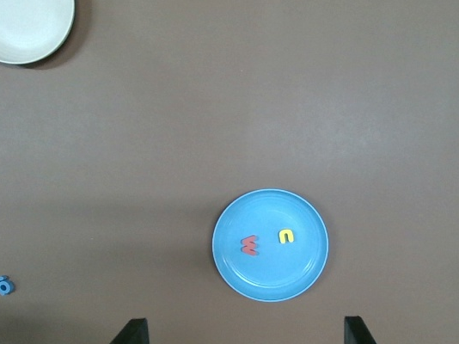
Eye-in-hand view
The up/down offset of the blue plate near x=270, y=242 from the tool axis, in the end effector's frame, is 6 centimeters down.
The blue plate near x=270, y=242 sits 42 centimeters from the gripper's fingertips.
